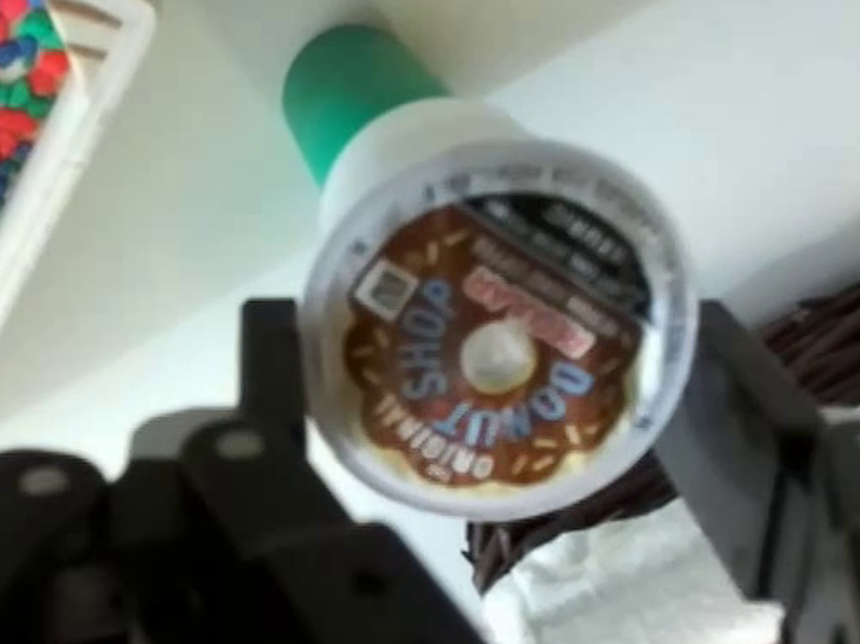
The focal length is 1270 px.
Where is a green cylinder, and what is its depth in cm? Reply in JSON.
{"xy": [360, 77], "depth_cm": 22.8}
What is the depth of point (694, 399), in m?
0.154
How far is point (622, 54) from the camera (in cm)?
25.9
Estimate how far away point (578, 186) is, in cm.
15.6
